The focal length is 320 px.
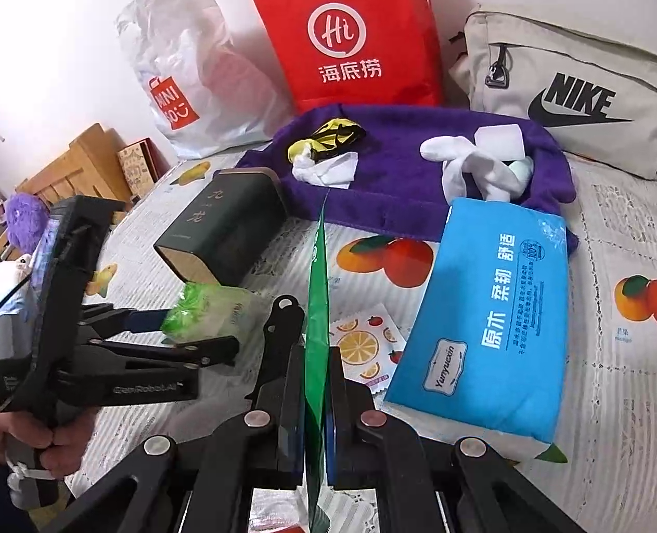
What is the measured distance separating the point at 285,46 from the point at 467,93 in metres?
0.277

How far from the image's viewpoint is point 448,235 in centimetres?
19.5

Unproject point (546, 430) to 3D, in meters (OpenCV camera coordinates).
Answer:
(0.099, 0.072, 0.105)

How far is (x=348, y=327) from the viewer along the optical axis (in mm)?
229

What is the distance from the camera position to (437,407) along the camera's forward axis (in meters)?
0.128

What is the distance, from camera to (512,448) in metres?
0.121

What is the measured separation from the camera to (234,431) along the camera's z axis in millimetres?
67

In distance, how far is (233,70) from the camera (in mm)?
415

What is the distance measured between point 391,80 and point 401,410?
0.406 meters

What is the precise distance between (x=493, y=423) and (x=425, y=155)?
20.8cm

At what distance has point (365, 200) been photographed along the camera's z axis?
0.275 metres

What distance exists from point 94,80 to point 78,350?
977 millimetres

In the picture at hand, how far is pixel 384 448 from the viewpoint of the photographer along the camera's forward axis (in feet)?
0.208

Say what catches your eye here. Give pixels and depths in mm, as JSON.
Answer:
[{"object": "whole blue tissue pack", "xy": [490, 326], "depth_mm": 142}, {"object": "thin green sachet", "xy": [317, 316], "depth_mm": 105}]

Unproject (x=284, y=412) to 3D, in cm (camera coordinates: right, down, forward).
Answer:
(-1.1, 3.8, 7.7)

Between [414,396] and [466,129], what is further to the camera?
[466,129]

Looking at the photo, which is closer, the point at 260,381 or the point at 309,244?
the point at 260,381

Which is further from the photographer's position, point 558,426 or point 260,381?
point 260,381
